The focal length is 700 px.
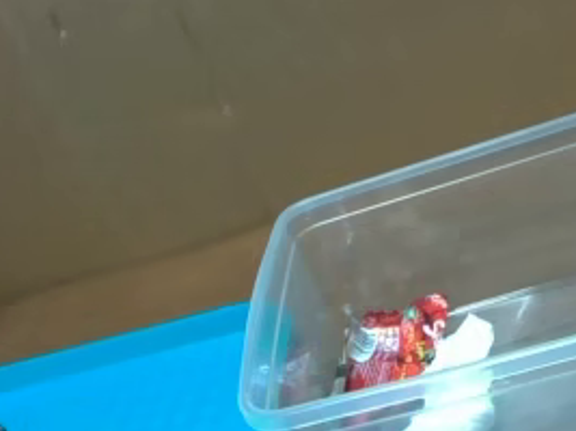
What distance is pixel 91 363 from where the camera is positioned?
1.785 feet

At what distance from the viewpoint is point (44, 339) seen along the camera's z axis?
630 millimetres

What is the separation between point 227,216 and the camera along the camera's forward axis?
0.667m

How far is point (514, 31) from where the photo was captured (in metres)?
0.560

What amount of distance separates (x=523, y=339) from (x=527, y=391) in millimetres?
152

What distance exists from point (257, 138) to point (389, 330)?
0.920 feet

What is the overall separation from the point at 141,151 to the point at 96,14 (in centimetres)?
12.5

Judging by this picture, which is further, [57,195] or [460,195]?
[57,195]

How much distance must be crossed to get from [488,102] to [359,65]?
0.116 m

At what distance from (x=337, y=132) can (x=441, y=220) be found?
0.219 meters

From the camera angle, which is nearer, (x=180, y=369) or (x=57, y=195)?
(x=180, y=369)

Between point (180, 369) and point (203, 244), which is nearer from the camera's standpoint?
point (180, 369)

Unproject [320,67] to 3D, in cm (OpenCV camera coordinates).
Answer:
(2.9, -12.6, 59.4)

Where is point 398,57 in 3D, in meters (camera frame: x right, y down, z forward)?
(0.093, -0.133, 0.581)

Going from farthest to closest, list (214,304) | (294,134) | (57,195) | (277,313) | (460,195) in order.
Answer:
(57,195), (294,134), (214,304), (460,195), (277,313)

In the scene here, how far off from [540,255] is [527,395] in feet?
0.617

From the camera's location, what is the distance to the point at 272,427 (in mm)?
263

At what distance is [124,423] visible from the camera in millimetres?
466

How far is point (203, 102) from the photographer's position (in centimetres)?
61.9

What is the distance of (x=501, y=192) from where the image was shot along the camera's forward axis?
0.406 metres

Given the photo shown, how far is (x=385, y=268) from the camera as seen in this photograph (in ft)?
1.415

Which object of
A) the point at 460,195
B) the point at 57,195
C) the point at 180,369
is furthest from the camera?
the point at 57,195

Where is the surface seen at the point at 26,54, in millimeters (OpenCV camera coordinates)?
(-222, -138, 618)
